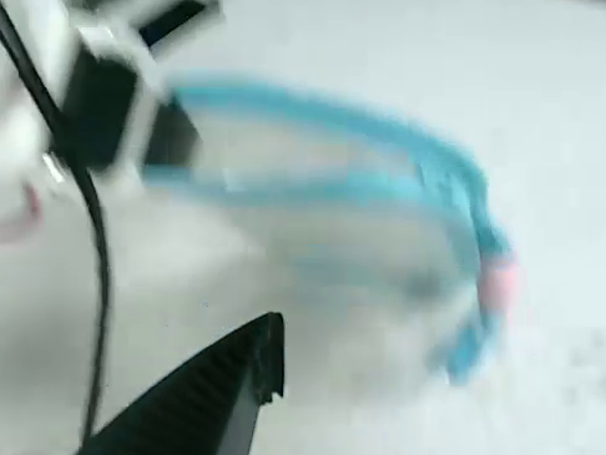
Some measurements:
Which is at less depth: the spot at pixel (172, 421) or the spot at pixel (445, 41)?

The spot at pixel (172, 421)

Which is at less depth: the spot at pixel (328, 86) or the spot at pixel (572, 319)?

The spot at pixel (572, 319)

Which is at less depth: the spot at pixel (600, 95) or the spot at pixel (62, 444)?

The spot at pixel (62, 444)

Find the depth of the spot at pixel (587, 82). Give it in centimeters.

41.7 cm

